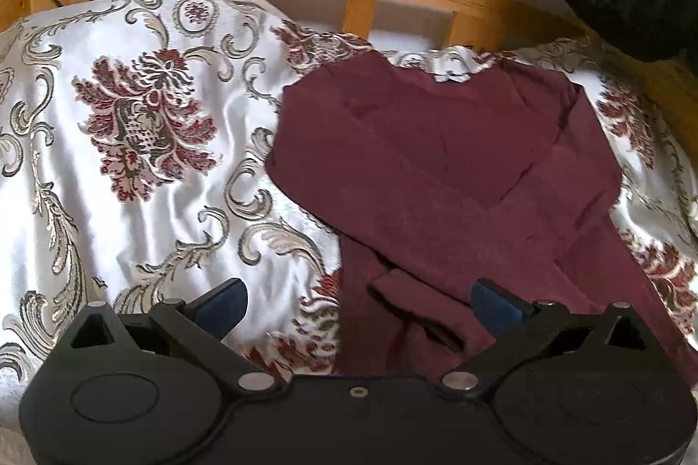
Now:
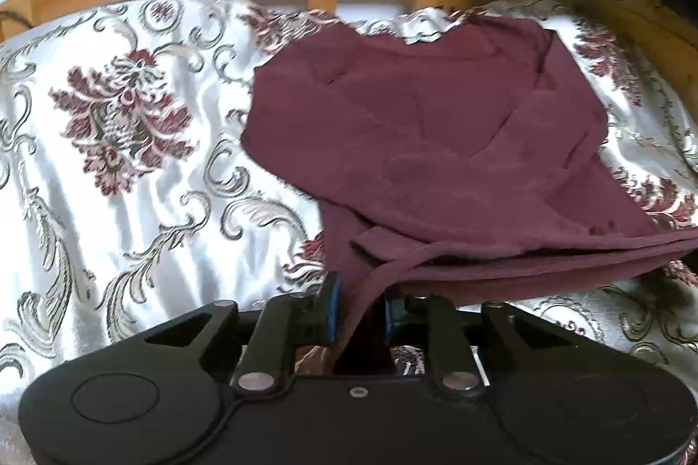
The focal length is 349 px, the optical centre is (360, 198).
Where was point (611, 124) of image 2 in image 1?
[624, 185]
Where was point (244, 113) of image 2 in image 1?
[270, 133]
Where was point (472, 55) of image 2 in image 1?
[499, 102]
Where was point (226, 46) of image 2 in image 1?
[257, 58]
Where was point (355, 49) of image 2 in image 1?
[386, 80]
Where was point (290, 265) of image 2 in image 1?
[307, 299]
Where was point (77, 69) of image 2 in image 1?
[105, 60]
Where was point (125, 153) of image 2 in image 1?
[145, 157]
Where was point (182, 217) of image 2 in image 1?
[199, 235]
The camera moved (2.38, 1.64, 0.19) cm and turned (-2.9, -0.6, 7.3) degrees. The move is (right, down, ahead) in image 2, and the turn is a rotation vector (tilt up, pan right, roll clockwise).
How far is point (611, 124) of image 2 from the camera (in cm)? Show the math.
Same point in image 1: (624, 185)
Lens distortion: too large to triangulate
Depth by eye ≈ 36.1 cm
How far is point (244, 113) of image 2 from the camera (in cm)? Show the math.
Same point in image 1: (270, 133)
Lens distortion: too large to triangulate
Depth by eye ≈ 34.9 cm
